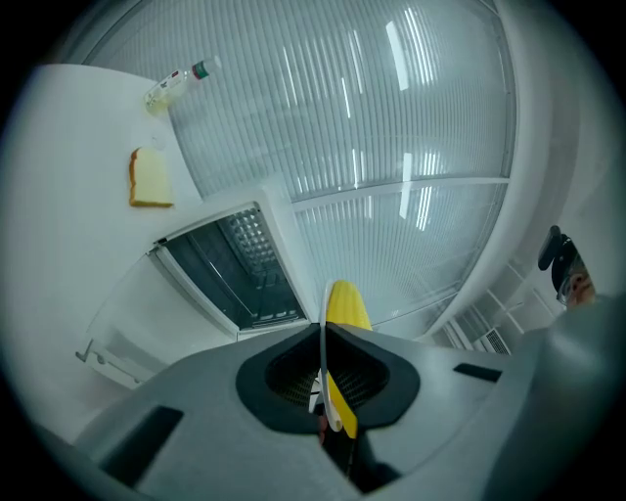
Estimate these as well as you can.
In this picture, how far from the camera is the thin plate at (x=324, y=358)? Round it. Roughly 4 inches.
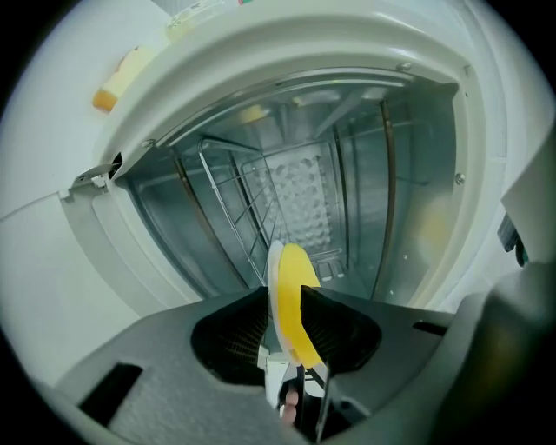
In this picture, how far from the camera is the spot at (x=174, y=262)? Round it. Roughly 4 inches.
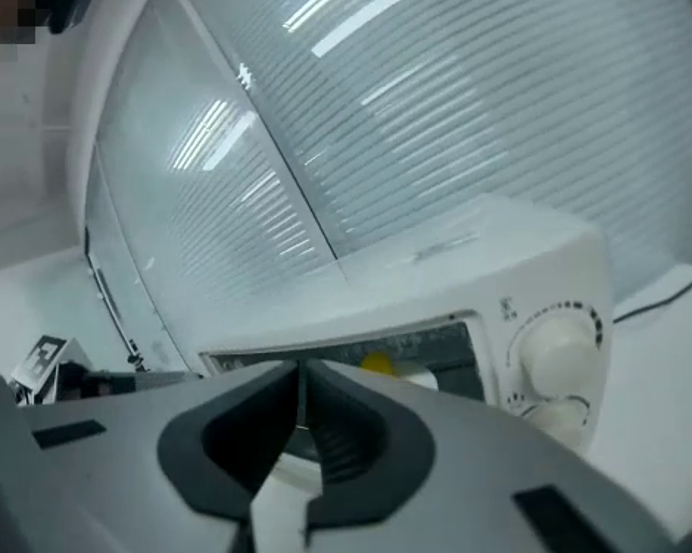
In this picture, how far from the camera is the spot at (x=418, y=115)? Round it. Roughly 12 inches.
